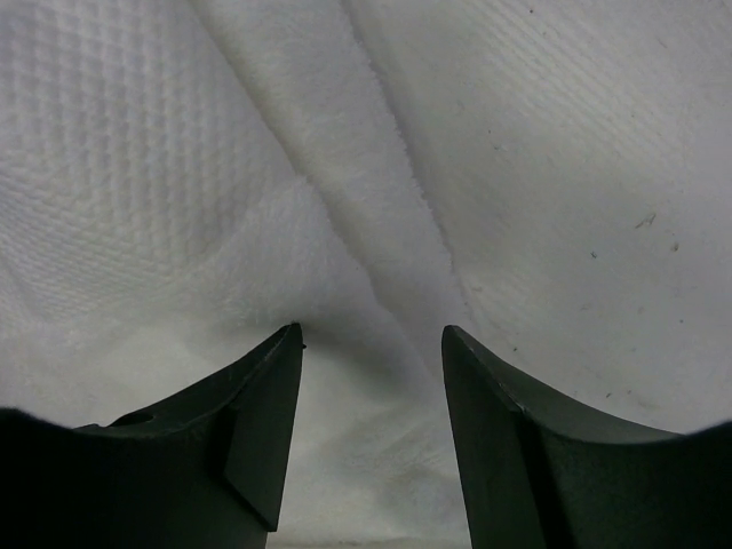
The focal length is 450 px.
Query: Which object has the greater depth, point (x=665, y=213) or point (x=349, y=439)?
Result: point (x=349, y=439)
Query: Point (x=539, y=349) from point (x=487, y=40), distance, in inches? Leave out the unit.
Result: 4.5
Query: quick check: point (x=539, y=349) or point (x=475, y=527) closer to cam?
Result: point (x=475, y=527)
